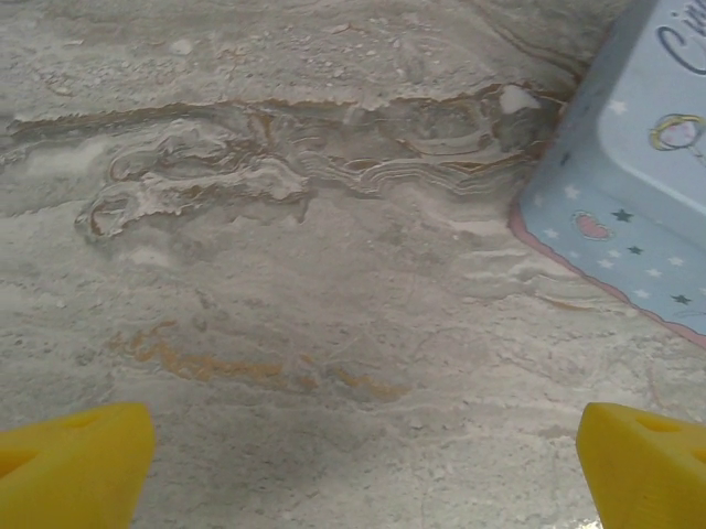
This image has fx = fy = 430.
**Depth-wise, which is further back, the spot at x=417, y=69 or the spot at x=79, y=236?**
the spot at x=417, y=69

**How far from the camera would you say the spot at x=161, y=386 is?**
17.4 cm

**Say the depth of the spot at x=284, y=257.**
19.5 cm

**Tell me the distance between the camera and the spot at x=448, y=207.**
20.9 cm

**The spot at x=510, y=73 is how far from the camera?**
23.7 cm

**19 cm: is the spot at x=115, y=446 farther than that from the camera?**
no

